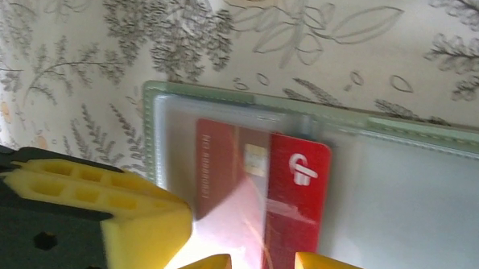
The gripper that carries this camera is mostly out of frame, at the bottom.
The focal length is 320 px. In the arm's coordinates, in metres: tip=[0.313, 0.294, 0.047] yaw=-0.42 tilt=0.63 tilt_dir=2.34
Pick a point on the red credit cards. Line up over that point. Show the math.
Red credit cards: pixel (296, 221)
Spot straight below the gripper: (296, 239)
Error right in the image ~ -0.001 m
Error up in the image ~ 0.006 m
Image right, in the arm's axes = (cos(yaw), sin(yaw)) = (cos(-0.42), sin(-0.42)) = (0.913, -0.408)
Image up, in the arm's axes = (-sin(yaw), cos(yaw)) = (0.408, 0.913)
Move = error right * image right + error up * image up = -0.001 * (0.913, -0.408) + 0.006 * (0.408, 0.913) = (0.002, 0.006) m
New position = tip + move = (0.313, 0.294) + (0.002, 0.006) = (0.315, 0.300) m
Length of the move = sqrt(0.002**2 + 0.006**2) = 0.006 m
Lined up before the move (within 0.02 m)? 0.006 < 0.02, so yes
